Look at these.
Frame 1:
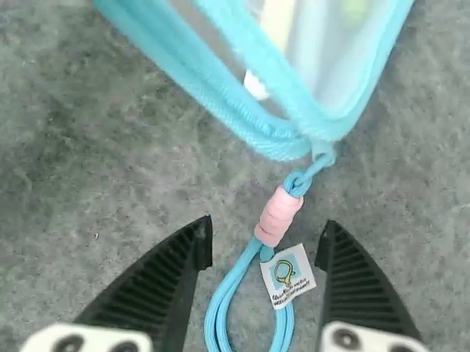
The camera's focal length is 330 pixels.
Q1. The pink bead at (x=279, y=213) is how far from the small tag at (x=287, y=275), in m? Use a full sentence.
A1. As the crow flies, the small tag at (x=287, y=275) to the pink bead at (x=279, y=213) is 0.052 meters.

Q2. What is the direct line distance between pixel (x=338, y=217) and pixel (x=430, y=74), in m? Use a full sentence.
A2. The Euclidean distance from pixel (x=338, y=217) to pixel (x=430, y=74) measures 0.103 meters.

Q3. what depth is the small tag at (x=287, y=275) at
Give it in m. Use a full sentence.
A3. In this image, the depth of the small tag at (x=287, y=275) is roughly 0.194 meters.

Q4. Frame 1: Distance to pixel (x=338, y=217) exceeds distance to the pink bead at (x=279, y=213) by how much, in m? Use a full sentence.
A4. The distance from the camera to pixel (x=338, y=217) exceeds that to the pink bead at (x=279, y=213) by 0.034 meters.

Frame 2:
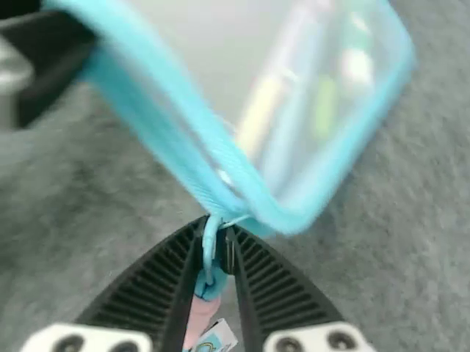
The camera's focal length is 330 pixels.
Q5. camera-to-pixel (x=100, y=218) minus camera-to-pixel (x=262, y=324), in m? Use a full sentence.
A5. Compared with pixel (x=262, y=324), pixel (x=100, y=218) is farther from the lens by 0.129 meters.

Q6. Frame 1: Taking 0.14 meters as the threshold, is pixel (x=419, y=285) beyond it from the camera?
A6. yes

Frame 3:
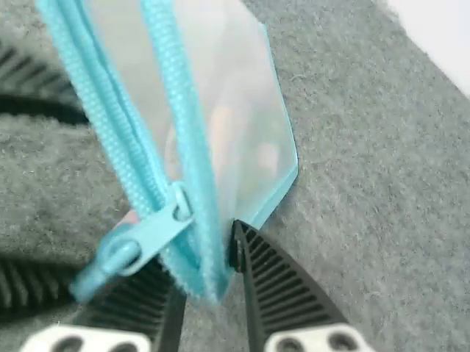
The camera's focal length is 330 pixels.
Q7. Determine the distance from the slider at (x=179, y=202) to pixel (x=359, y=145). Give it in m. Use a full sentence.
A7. Between the slider at (x=179, y=202) and pixel (x=359, y=145), the distance is 0.256 meters.

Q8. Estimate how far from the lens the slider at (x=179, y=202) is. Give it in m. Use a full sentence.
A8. The depth of the slider at (x=179, y=202) is 0.089 meters.

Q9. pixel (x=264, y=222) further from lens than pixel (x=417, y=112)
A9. no

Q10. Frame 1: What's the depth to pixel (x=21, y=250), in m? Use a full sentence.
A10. Relative to the camera, pixel (x=21, y=250) sits at a depth of 0.176 meters.

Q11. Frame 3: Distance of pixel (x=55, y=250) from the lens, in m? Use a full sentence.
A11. Pixel (x=55, y=250) appears at a camera distance of 0.208 meters.

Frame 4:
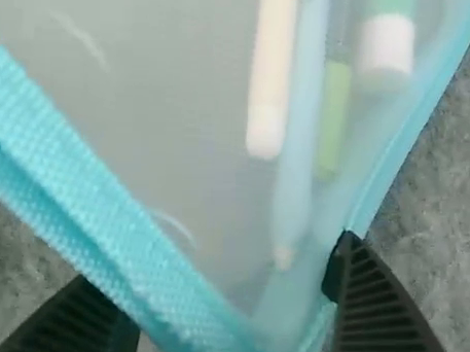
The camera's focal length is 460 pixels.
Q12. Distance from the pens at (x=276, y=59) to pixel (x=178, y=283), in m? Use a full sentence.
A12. The estimated distance from the pens at (x=276, y=59) to pixel (x=178, y=283) is 0.102 meters.

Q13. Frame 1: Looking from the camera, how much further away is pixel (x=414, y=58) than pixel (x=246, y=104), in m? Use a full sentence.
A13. The difference in camera distance, pixel (x=414, y=58) minus pixel (x=246, y=104), is 0.079 meters.

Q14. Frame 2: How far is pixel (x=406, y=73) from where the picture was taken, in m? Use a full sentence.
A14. Pixel (x=406, y=73) sits 0.260 meters from the camera.

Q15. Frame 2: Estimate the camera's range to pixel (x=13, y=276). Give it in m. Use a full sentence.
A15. The range from the camera to pixel (x=13, y=276) is 0.198 meters.

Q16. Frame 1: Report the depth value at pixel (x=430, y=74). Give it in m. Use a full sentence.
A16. Pixel (x=430, y=74) appears at a camera distance of 0.200 meters.

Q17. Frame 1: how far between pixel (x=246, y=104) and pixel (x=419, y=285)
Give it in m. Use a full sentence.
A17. Measured in 3D, the distance from pixel (x=246, y=104) to pixel (x=419, y=285) is 0.167 meters.

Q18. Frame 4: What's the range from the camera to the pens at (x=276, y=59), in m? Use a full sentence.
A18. The distance between the lens and the pens at (x=276, y=59) is 0.167 meters.

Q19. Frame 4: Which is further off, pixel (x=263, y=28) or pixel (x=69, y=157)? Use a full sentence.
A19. Of pixel (x=263, y=28) and pixel (x=69, y=157), the one farther from the camera is pixel (x=263, y=28).

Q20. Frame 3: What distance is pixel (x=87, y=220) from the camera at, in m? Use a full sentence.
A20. Pixel (x=87, y=220) is at a depth of 0.218 meters.

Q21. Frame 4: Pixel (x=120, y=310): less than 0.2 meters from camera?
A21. yes

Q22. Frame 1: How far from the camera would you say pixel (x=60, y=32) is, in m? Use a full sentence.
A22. The camera's distance to pixel (x=60, y=32) comes out to 0.172 meters.

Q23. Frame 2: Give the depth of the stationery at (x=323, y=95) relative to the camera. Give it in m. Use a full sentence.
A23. The stationery at (x=323, y=95) appears at a camera distance of 0.226 meters.

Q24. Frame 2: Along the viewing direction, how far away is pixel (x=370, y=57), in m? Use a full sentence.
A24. The camera depth at pixel (x=370, y=57) is 0.253 meters.

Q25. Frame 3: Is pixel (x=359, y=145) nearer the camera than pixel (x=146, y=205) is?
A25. no

